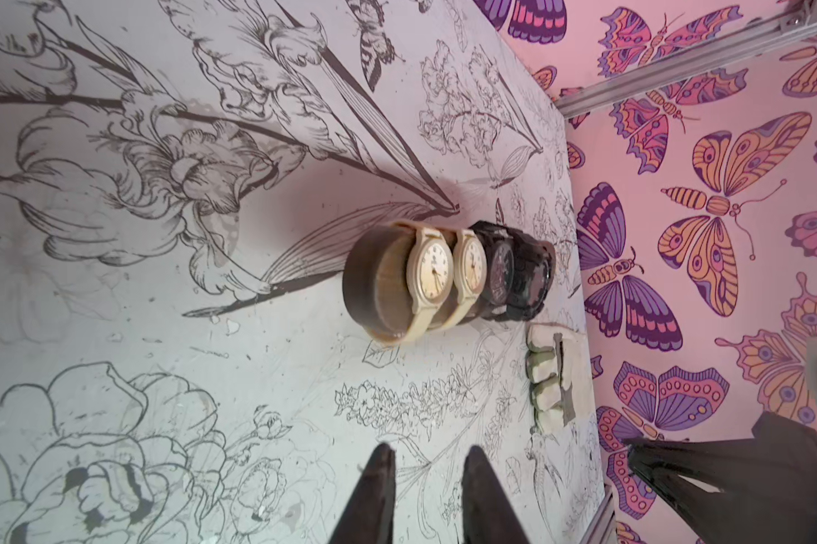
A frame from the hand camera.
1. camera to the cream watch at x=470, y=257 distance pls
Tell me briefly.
Somewhere near 214 mm.
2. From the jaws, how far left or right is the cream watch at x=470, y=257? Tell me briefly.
My estimate is 21 mm right.
